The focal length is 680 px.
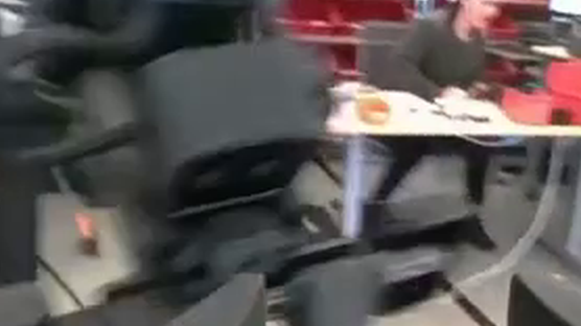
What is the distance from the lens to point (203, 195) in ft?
0.720

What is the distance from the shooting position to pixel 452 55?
310.1 cm

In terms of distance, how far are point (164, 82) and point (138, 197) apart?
4.3 cm

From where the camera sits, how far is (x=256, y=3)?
0.242 m

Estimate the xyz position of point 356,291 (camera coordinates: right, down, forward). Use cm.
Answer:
(2.1, 4.1, 21.4)

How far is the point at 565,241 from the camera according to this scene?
3.535m

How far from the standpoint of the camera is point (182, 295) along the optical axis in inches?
8.56

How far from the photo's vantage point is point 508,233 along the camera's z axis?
371.1cm

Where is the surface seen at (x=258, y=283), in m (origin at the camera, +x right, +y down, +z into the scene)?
(-0.005, 0.018, 0.101)

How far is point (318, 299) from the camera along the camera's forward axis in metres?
0.213

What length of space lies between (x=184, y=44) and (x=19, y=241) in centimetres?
39.5

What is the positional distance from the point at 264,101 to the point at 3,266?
0.453 m

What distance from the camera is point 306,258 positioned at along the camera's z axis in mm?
227

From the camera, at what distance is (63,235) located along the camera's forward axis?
10.487 ft

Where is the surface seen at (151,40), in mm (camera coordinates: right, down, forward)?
(-49, -43, 244)
